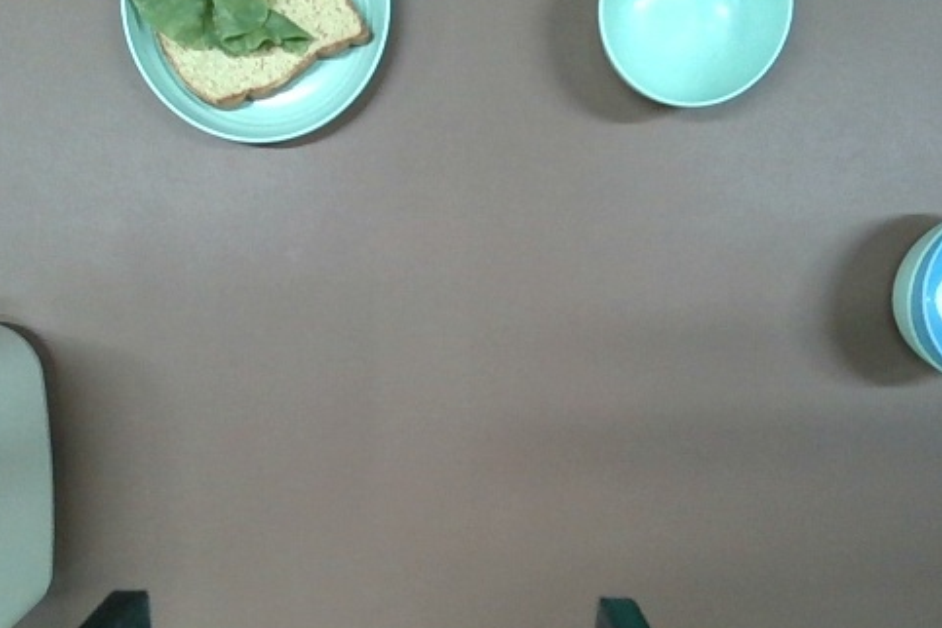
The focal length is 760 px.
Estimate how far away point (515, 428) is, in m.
0.625
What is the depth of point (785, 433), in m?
0.623
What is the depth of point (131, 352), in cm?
61.8
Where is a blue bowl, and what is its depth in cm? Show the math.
Pixel: (695, 2)
Edges: (599, 4), (792, 4)
Size in pixels = 792 - 599 = 193 px
Physical size: about 13.3 cm
Distance from the camera = focal length * physical size / size in pixels = 760 * 13.3 / 193 = 52.4 cm
